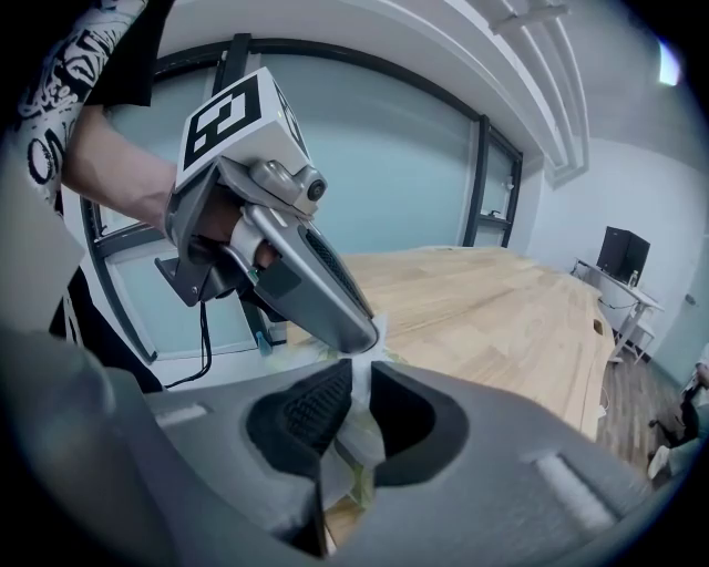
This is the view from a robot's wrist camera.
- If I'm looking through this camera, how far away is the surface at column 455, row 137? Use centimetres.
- That's 95.9 centimetres.
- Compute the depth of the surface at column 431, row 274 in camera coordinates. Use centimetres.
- Estimated at 46.5 centimetres.
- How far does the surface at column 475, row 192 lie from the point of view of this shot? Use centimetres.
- The surface at column 475, row 192 sits about 117.1 centimetres away.
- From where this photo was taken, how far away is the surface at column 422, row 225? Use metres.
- About 1.174 metres from the camera.
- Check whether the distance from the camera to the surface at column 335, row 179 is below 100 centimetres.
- yes
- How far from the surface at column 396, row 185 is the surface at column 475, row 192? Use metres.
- Straight line: 0.816 metres.
